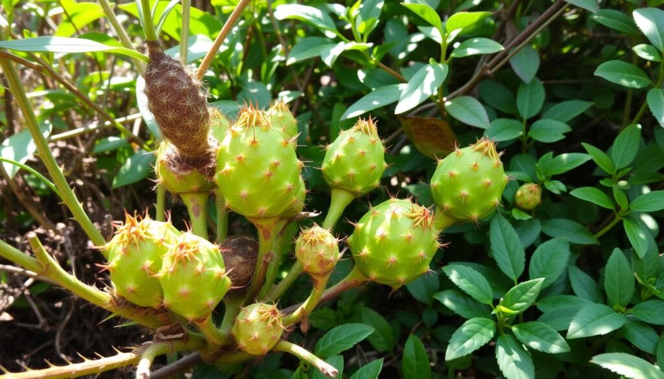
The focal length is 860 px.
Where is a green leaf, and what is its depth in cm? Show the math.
Location: (305, 16)
Opposite edges: (276, 7), (334, 24)
Span in pixels = √((334 − 276)² + (24 − 7)²) = 60 px
Real span ≈ 4.0 cm
Depth = focal length × real span / span in pixels = 860 × 4.0 / 60 = 57.3 cm
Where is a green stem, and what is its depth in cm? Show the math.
Location: (221, 217)
Opposite edges: (218, 187), (222, 243)
Span in pixels = √((222 − 218)² + (243 − 187)²) = 56 px
Real span ≈ 3.3 cm
Depth = focal length × real span / span in pixels = 860 × 3.3 / 56 = 50.7 cm
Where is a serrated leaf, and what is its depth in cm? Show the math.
Location: (594, 321)
Opposite edges: (568, 329), (624, 315)
Span in pixels = √((624 − 568)² + (329 − 315)²) = 58 px
Real span ≈ 3.3 cm
Depth = focal length × real span / span in pixels = 860 × 3.3 / 58 = 48.9 cm
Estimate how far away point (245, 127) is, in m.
0.444
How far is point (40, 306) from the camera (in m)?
0.668
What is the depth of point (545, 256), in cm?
52.5
